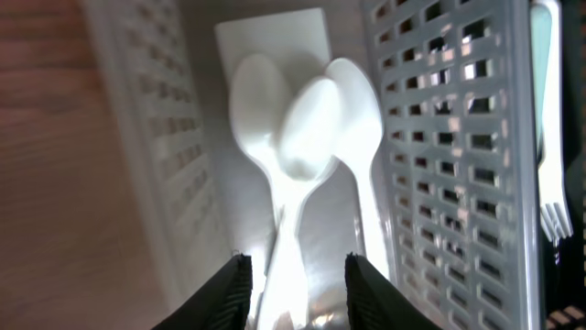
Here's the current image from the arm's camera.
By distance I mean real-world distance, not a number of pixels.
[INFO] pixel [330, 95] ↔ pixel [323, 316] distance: 5.7 in
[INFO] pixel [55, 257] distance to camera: 6.4 in
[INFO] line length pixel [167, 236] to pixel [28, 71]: 4.3 in
